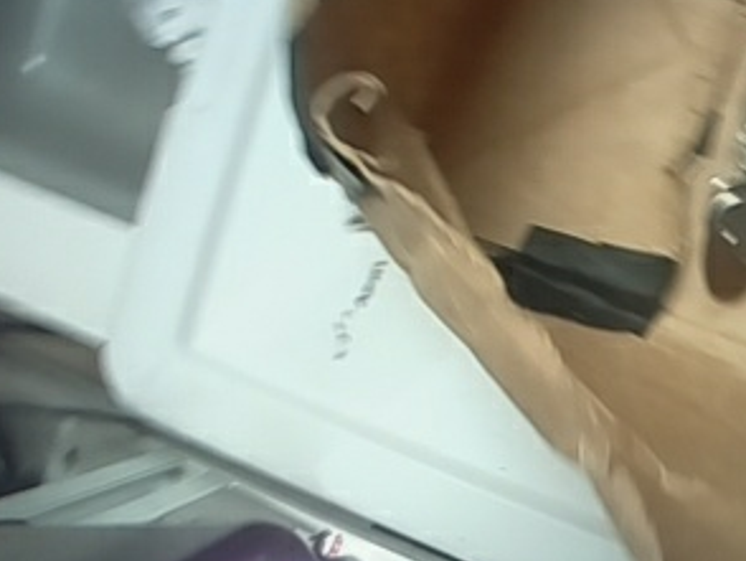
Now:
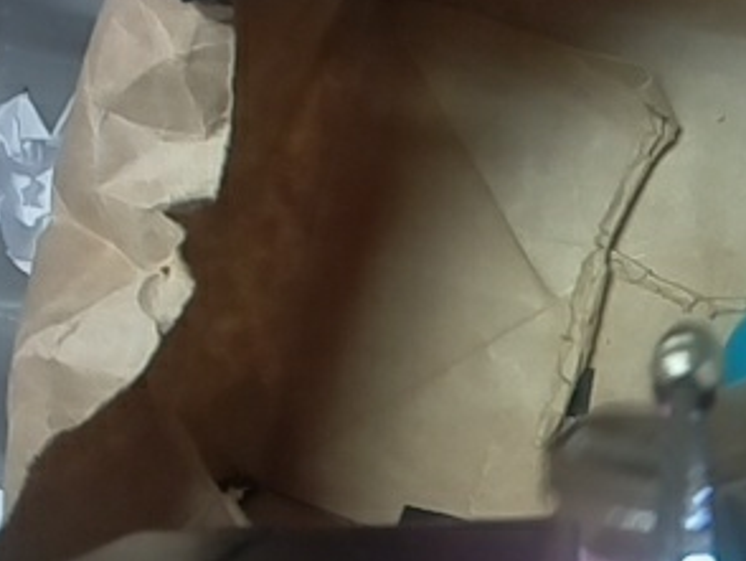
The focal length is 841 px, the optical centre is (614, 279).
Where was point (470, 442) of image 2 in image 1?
[596, 173]
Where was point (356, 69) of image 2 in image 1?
out of view
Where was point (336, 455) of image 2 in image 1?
[465, 179]
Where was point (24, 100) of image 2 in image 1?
out of view
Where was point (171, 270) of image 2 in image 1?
out of view
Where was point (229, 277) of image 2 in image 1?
out of view
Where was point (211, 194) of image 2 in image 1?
out of view
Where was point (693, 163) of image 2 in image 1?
out of view
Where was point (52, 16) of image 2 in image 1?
out of view
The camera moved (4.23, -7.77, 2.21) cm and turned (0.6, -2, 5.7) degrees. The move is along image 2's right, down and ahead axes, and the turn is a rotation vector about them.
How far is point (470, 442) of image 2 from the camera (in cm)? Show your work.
Match in image 1: (596, 173)
Lens distortion: small
With the camera's turn undone = (596, 173) rotated by (-0.6, 2, -5.7) degrees = (615, 183)
Disparity in y = 183 - 442 = -259 px
Pixels from centre = 183 - 279 = -96 px
Depth = (focal length * move down - pixels from centre * move ahead) / disparity = (841 * (-7.77) - (-96) * 2.21) / (-259) = (-6534.57 - (-212.16)) / (-259) = -6322.41 / (-259) = 24.4 cm
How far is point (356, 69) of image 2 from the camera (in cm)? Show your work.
Match in image 1: out of view, so can't triangulate
Estimated depth ≈ 24.7 cm
